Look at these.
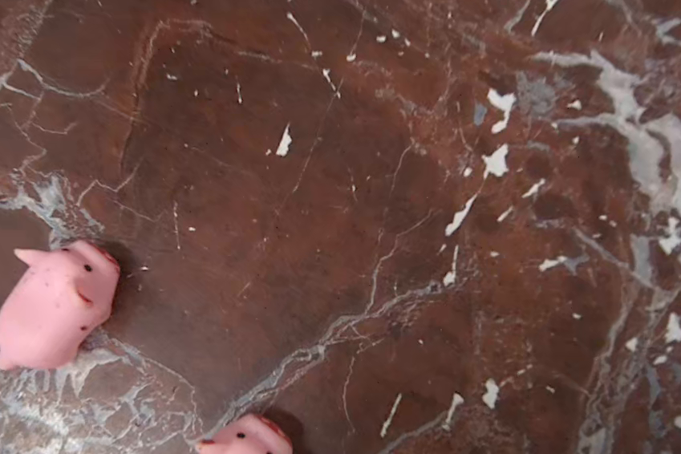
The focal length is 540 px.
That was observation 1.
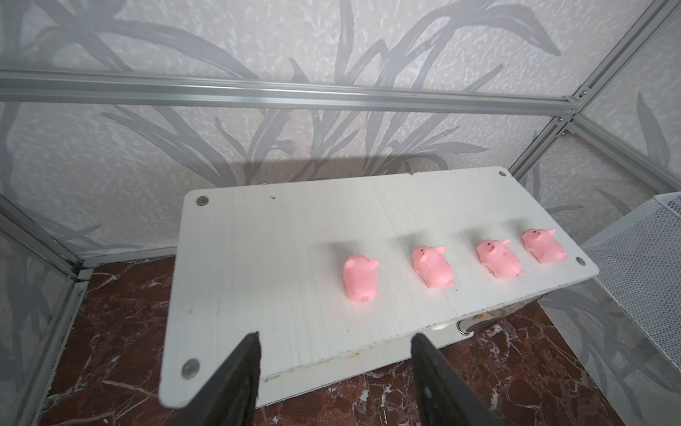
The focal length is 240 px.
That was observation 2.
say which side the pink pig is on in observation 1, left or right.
left
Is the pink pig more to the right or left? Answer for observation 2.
right
